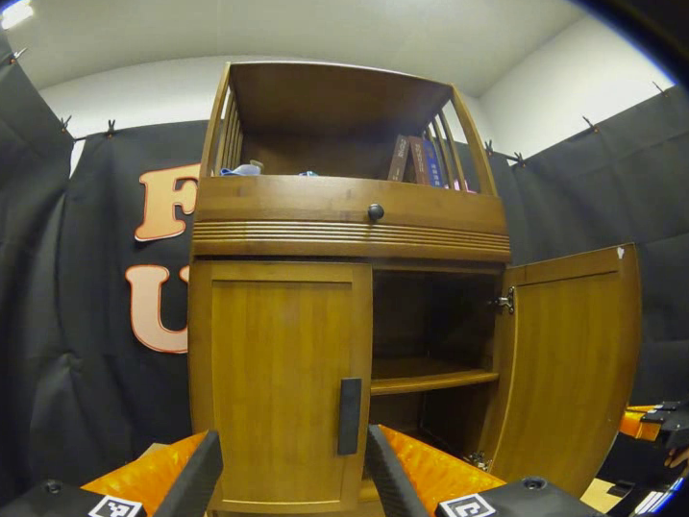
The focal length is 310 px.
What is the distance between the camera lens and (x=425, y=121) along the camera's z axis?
86.6 cm

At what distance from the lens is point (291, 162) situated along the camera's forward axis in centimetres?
92.2

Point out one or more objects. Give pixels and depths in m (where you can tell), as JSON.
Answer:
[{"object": "wooden shoe cabinet", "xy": [352, 222], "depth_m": 0.490}, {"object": "black vertical handle", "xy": [349, 416], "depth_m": 0.399}, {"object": "inner shelf", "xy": [433, 378], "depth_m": 0.509}, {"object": "top shelf", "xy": [346, 178]}]

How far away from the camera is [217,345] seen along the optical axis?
41.0cm

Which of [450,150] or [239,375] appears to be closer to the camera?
[239,375]

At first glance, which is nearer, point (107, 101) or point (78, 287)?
point (78, 287)

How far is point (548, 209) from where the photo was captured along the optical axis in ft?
3.88

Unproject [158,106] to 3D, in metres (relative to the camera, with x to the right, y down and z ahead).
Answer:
(-0.799, -0.843, 1.064)

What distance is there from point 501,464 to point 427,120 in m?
1.03

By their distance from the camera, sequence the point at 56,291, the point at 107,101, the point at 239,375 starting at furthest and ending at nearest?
the point at 107,101
the point at 56,291
the point at 239,375

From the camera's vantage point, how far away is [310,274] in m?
0.46

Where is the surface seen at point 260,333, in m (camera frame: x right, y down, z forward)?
(-0.123, 0.127, 0.430)

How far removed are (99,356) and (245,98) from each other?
107.0 centimetres

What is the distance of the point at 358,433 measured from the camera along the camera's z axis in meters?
0.41

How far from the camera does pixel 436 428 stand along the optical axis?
0.71m

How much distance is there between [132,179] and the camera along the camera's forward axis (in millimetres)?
930

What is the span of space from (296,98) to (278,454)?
0.94 m

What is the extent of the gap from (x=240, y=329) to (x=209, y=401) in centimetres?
14.1
